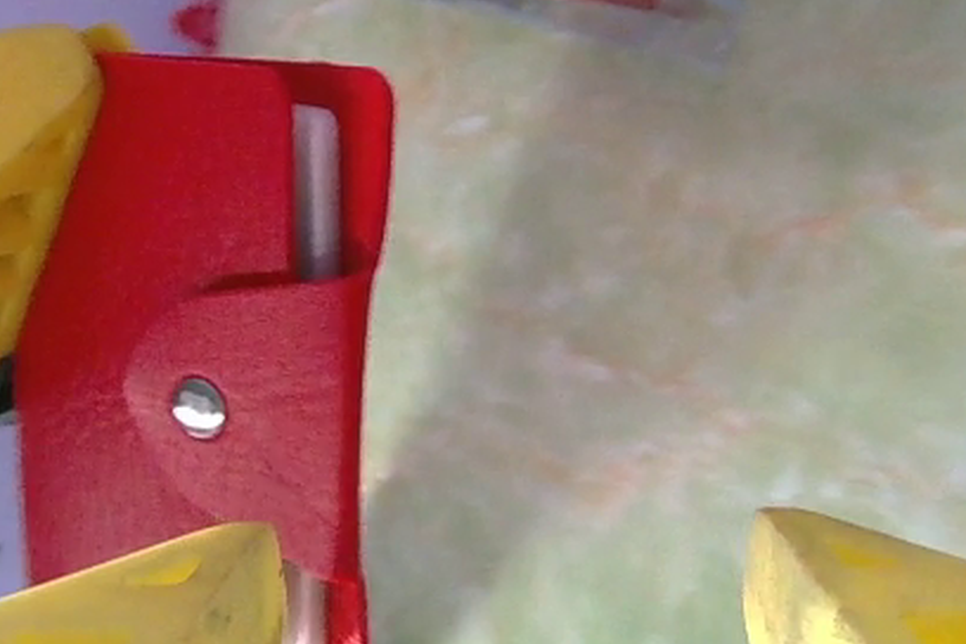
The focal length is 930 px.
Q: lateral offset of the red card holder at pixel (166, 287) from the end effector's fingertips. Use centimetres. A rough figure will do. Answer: With respect to the gripper tips, the lateral displacement of the red card holder at pixel (166, 287) is 6 cm to the left.
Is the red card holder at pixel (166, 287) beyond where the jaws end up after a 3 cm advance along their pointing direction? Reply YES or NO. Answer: YES
